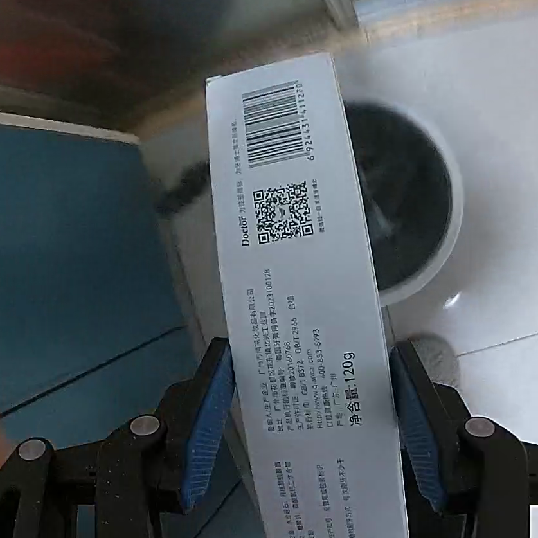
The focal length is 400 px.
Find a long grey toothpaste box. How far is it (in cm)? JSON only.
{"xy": [308, 326], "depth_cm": 11.2}
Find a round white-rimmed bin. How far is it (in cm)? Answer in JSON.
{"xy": [418, 211], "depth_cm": 55.5}
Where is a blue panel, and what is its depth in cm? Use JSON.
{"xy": [58, 249], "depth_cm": 45.5}
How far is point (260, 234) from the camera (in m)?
0.119
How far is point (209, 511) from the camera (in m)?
0.588
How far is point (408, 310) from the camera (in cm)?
68.7
